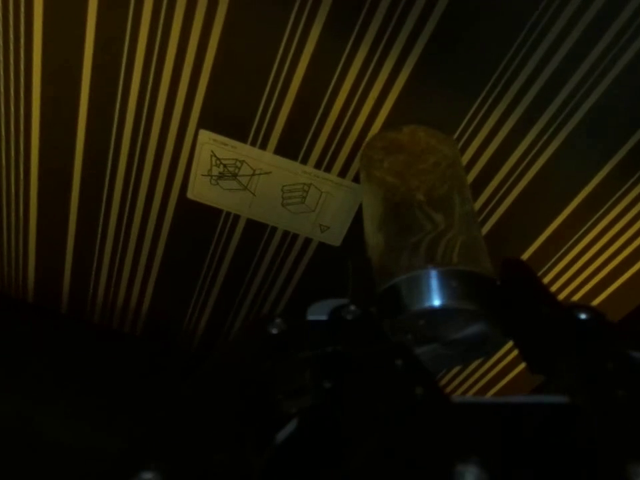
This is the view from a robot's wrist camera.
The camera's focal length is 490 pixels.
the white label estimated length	3.9 inches.
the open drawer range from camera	11.4 inches.
